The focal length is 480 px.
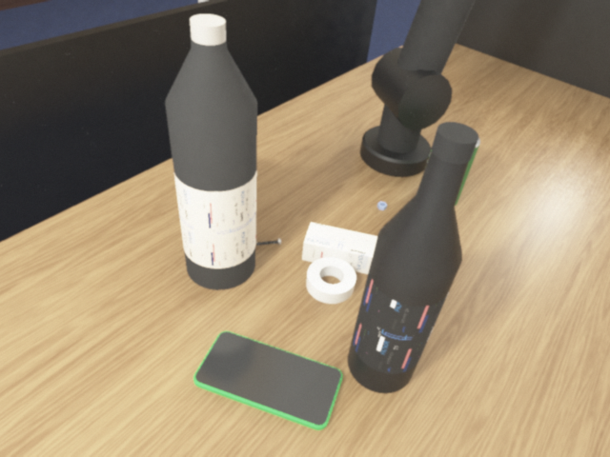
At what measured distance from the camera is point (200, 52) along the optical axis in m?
0.425

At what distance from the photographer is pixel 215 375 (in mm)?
503

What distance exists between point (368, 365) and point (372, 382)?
0.088 ft

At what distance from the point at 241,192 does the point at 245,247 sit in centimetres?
8.5

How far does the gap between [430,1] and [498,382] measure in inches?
20.24

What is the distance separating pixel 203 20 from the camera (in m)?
0.420

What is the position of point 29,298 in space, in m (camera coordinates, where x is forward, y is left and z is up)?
(0.569, 0.318, -0.081)

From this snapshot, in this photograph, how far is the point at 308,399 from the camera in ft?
1.607

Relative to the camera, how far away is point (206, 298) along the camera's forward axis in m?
0.587

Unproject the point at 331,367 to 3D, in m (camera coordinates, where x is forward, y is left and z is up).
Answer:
(0.518, -0.029, -0.153)

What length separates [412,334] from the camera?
1.432 feet

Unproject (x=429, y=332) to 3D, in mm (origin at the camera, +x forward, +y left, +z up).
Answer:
(453, -120, -101)

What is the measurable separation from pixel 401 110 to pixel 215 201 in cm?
35.9

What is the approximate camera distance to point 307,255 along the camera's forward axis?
0.638 metres

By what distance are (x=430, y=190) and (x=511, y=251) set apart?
0.402m

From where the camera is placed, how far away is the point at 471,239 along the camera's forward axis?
2.314 ft

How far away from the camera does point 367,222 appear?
71.5cm

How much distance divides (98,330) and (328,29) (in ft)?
3.416
